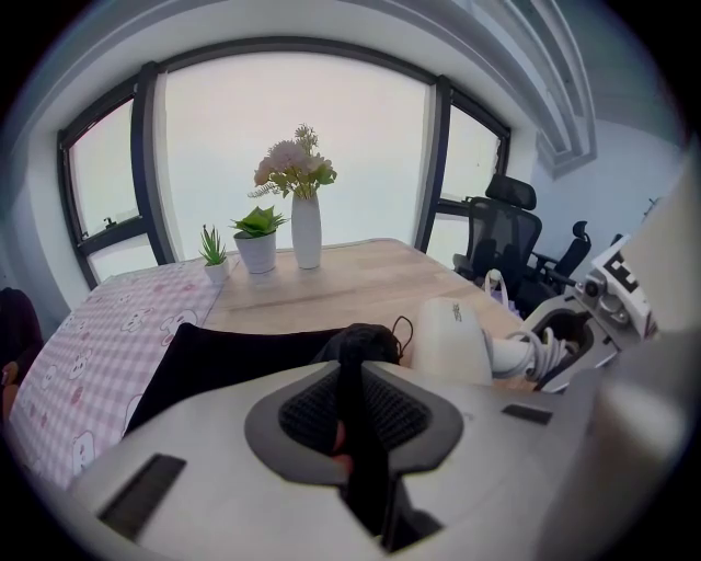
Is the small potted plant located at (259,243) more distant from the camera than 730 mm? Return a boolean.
False

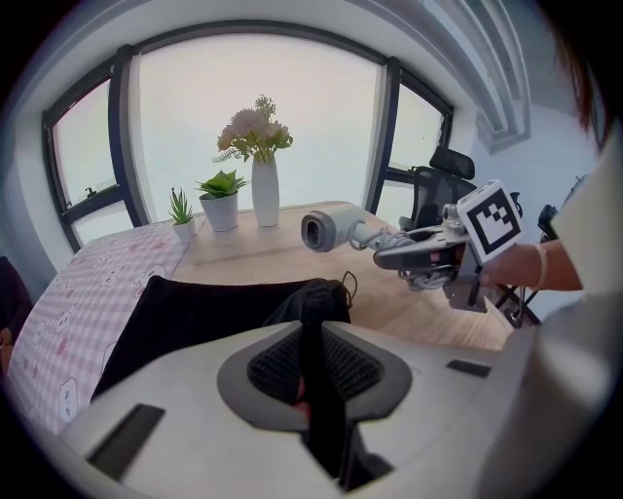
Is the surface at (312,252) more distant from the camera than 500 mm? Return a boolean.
False

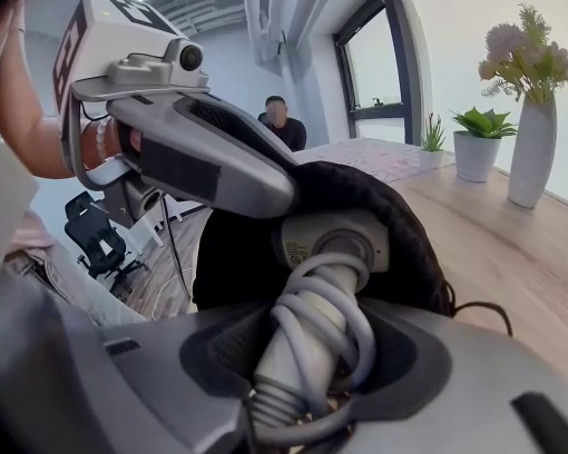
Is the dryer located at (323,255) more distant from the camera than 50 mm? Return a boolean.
True

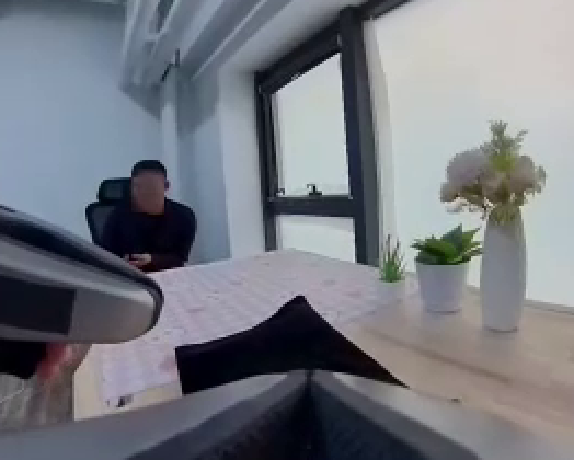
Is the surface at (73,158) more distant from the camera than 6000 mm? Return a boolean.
False

